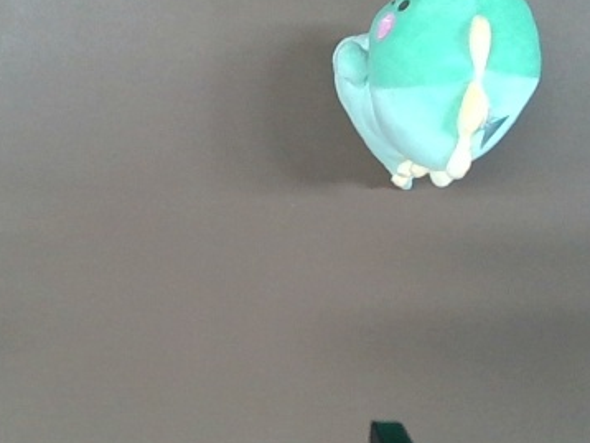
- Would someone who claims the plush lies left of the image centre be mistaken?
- yes
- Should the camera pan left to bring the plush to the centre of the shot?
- no
